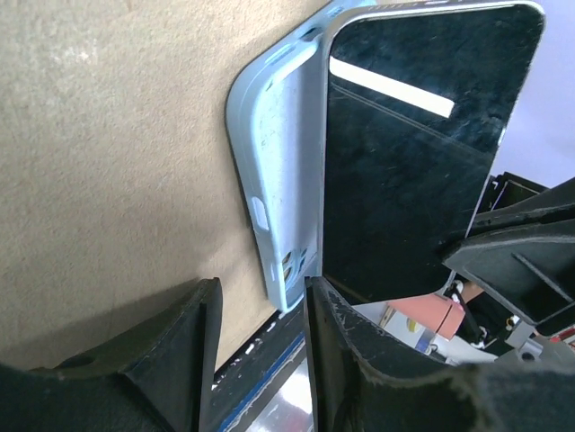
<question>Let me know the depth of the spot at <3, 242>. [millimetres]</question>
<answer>77 millimeters</answer>
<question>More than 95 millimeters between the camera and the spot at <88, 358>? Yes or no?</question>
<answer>No</answer>
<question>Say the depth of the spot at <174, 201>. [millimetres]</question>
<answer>114 millimeters</answer>
